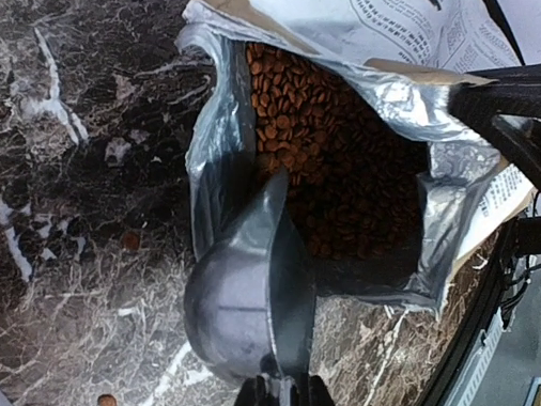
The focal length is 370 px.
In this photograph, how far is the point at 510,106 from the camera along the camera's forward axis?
114 millimetres

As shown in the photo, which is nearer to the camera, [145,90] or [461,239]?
[461,239]

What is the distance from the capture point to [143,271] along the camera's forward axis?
7.06 inches

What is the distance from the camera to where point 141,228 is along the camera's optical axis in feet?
0.60

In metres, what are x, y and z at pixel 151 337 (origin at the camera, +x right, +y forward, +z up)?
(-0.062, 0.177, -0.070)

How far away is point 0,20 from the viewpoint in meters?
0.14

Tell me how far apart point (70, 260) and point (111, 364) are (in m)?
0.06

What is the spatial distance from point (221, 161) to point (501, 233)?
507mm

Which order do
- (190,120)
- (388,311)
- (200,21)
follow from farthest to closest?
(388,311)
(190,120)
(200,21)

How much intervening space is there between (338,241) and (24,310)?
0.574 ft

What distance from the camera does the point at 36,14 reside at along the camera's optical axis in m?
0.15

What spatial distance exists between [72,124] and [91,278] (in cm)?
7.7

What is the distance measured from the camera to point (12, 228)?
0.14m

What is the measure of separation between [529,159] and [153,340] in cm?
19.9

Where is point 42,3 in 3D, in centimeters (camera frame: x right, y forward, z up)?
(-12.6, 15.4, 10.9)

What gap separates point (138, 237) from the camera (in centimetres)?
17.9

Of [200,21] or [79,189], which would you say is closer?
[200,21]

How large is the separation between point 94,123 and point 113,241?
0.202 ft

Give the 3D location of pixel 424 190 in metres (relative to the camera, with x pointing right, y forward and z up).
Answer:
(0.081, 0.180, 0.006)

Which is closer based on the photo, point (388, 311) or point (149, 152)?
point (149, 152)

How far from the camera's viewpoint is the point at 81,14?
168 millimetres

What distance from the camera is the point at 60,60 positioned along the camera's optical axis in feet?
0.53

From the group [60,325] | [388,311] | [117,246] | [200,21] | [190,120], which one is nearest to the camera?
[200,21]
